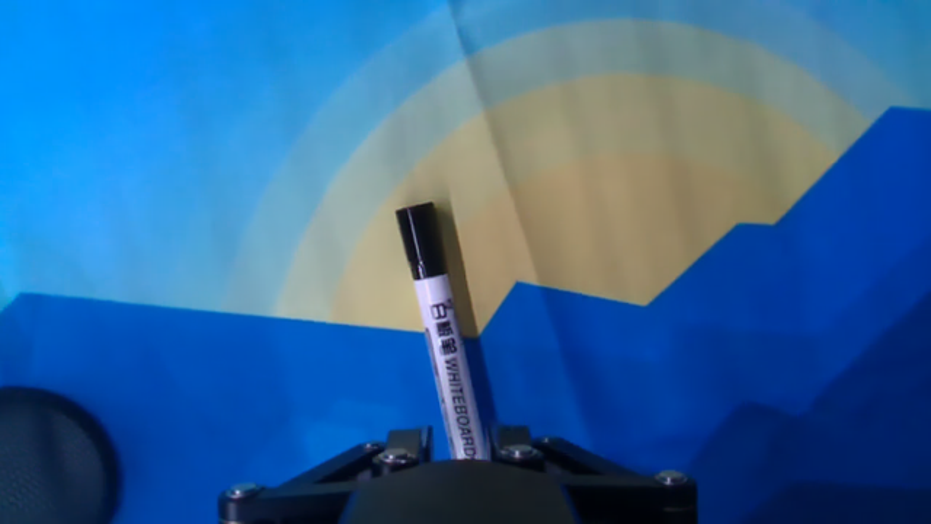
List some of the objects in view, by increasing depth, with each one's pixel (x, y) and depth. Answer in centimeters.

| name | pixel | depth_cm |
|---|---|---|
| black round object | [58, 465] | 25.5 |
| black white whiteboard marker | [419, 229] | 27.2 |

